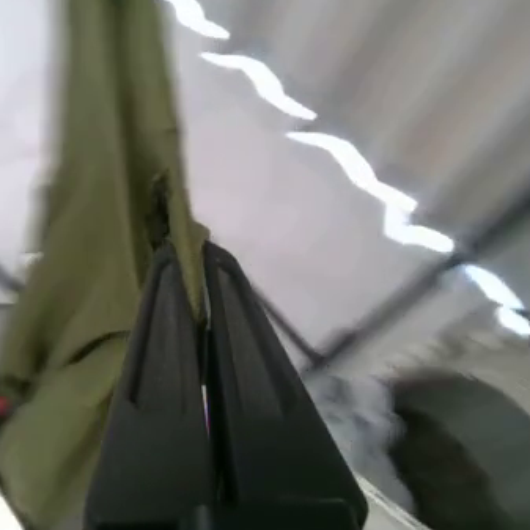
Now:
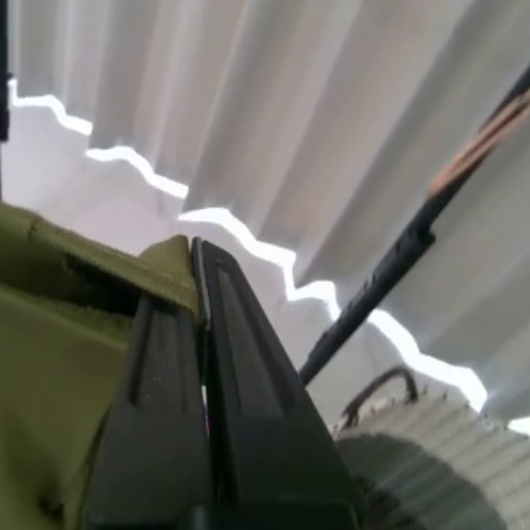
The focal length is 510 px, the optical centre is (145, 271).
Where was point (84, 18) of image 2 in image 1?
out of view
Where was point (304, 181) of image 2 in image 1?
[440, 113]
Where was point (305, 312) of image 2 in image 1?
[406, 254]
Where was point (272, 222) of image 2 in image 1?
[392, 155]
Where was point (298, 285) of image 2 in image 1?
[407, 223]
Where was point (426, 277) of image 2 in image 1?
out of view
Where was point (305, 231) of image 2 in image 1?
[425, 175]
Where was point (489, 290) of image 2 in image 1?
out of view
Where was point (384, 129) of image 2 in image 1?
out of view
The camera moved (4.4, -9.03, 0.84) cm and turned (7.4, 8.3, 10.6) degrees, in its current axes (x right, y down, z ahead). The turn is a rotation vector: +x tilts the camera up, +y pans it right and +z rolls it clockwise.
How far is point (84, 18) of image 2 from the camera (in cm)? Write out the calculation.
Match in image 1: out of view, so can't triangulate
Depth: about 149.3 cm
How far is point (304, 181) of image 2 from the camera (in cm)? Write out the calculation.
Match in image 1: (440, 113)
Lens distortion: too large to triangulate
Depth: about 134.3 cm
